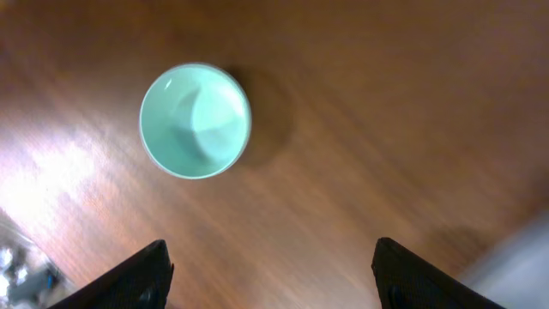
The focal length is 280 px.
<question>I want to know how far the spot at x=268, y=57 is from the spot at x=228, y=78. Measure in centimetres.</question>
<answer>7 centimetres</answer>
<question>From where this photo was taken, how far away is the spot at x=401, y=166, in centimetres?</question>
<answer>32 centimetres</answer>
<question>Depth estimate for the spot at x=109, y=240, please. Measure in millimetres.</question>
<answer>367 millimetres</answer>
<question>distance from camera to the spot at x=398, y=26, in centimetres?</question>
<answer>31 centimetres</answer>
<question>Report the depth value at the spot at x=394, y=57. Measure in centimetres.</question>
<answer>31 centimetres</answer>
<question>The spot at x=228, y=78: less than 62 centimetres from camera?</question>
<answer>yes</answer>
